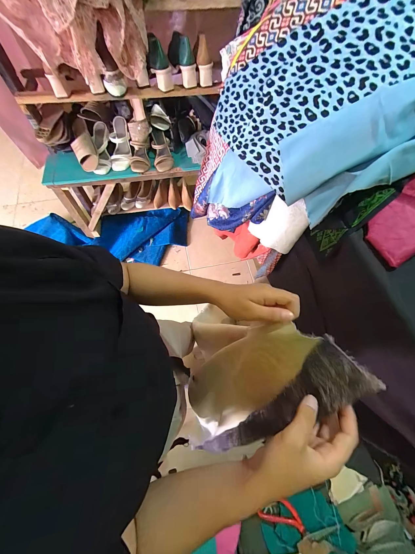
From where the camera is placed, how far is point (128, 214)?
4.851 ft

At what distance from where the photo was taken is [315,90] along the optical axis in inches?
20.06

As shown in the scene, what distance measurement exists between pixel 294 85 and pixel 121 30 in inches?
20.96

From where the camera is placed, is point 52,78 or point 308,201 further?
point 52,78

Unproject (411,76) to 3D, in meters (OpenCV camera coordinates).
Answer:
(0.421, -0.411, 0.434)

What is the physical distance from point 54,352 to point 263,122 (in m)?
0.75

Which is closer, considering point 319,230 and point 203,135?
point 319,230

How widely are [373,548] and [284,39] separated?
1.22 m

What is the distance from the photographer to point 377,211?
51.5 cm

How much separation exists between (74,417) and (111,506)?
14.7 cm

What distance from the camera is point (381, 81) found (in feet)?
1.51

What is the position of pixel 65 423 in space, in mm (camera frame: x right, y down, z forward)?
(-252, 260, 375)

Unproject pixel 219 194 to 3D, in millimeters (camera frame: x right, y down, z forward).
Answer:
(41, -285, 730)

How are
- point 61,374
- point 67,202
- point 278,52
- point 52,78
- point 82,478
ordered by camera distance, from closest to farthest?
point 82,478
point 61,374
point 278,52
point 52,78
point 67,202

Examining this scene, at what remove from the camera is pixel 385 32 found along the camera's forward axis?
1.483 feet

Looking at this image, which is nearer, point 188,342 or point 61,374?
point 61,374

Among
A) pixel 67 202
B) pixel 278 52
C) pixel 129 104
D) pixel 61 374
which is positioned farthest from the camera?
pixel 67 202

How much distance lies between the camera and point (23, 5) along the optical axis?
1.846ft

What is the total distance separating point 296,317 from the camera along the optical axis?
0.28 meters

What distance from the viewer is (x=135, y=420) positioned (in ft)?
1.33

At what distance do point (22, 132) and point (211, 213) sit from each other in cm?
87.8

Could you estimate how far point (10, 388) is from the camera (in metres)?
0.35

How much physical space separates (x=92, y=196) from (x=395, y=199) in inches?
64.29
